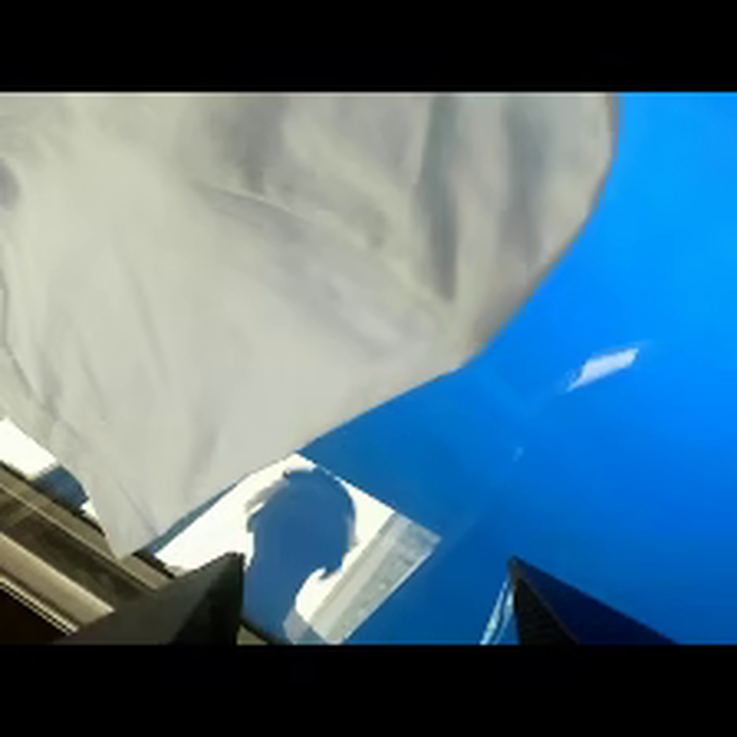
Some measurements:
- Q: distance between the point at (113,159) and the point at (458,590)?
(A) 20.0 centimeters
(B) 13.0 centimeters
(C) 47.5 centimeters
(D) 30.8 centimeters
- (A)
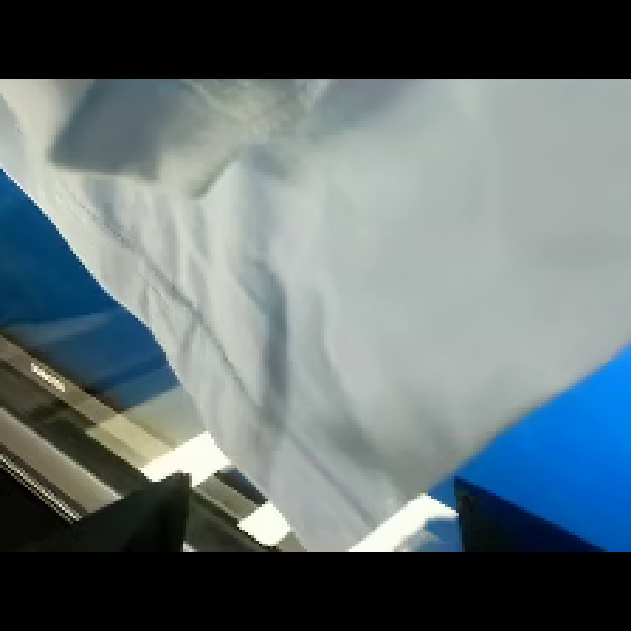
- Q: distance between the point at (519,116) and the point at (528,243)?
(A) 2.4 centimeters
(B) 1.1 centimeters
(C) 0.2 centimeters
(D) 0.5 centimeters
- (A)
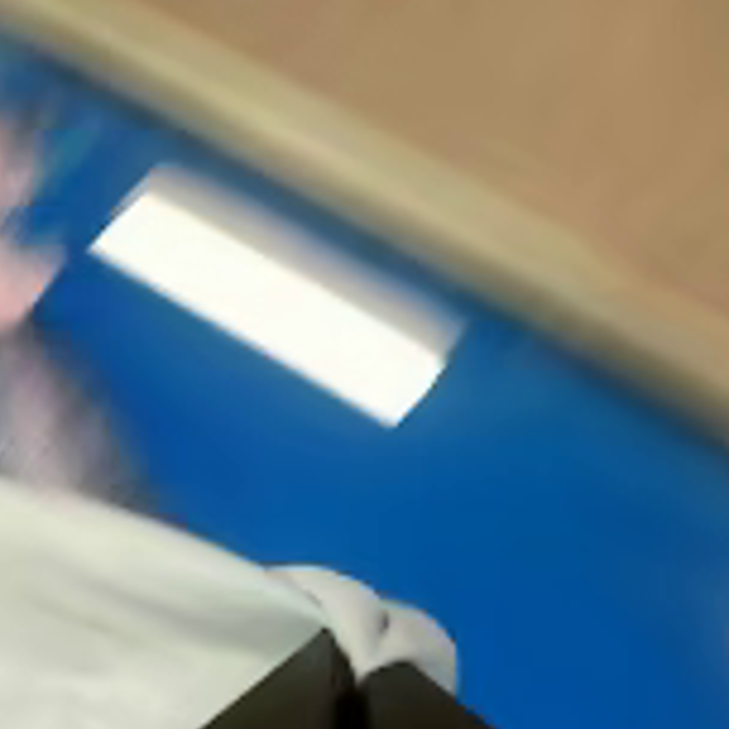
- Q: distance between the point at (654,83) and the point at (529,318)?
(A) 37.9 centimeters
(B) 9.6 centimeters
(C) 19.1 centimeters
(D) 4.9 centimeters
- (C)
